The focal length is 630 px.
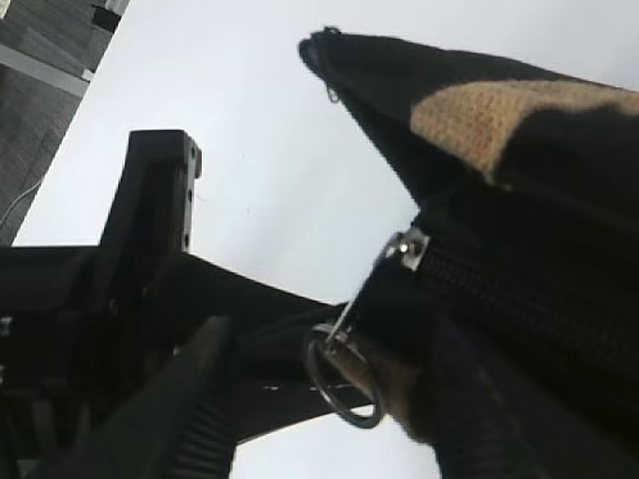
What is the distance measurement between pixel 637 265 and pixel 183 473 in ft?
0.262

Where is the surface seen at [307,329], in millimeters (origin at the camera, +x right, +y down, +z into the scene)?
(-3, 21, 150)

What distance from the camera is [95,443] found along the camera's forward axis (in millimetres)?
78

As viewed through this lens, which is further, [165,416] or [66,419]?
[66,419]

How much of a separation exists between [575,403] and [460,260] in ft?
0.106

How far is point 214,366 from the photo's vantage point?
0.324ft

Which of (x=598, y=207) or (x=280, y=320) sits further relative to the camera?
(x=280, y=320)

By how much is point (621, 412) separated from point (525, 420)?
3.4 cm

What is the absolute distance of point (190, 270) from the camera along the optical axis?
6.76 inches

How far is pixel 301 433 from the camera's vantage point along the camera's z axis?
37.1 cm

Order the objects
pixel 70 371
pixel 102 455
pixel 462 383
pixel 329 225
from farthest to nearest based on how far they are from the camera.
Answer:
pixel 329 225 → pixel 70 371 → pixel 462 383 → pixel 102 455

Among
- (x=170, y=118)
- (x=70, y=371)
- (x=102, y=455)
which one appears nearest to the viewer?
(x=102, y=455)

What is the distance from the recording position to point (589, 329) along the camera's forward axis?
10.6 centimetres

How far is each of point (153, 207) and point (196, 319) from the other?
4.1 cm

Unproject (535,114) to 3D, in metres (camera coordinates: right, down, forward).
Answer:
(0.041, -0.023, 0.117)

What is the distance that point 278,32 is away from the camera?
456 millimetres

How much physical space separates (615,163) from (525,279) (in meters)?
0.027

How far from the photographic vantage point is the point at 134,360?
0.172m

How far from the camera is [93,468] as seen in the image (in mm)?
73

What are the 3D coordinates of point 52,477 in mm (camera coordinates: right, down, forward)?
(-29, 26, 71)

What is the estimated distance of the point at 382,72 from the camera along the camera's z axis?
0.146 m

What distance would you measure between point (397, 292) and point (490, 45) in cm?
25.5

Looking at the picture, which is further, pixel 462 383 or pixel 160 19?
pixel 160 19
